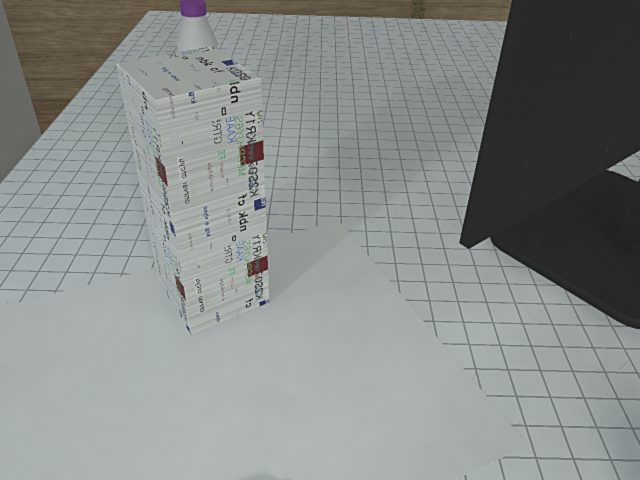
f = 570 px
- Estimate the camera's range to the box at [201, 180].
- The camera is 38.2 centimeters from the box at [201, 180].
- Please estimate how far the box at [201, 180] lies from the point at [71, 126].
- Approximately 44.0 centimeters.
- Work out how far the point at [486, 191] is from the point at [239, 120].
- Somewhere around 16.2 centimeters.
- What is the depth value of the point at [483, 148]?
- About 32.3 centimeters.
- How far does the camera sit from the point at [571, 236]?
- 55.7 centimeters from the camera.
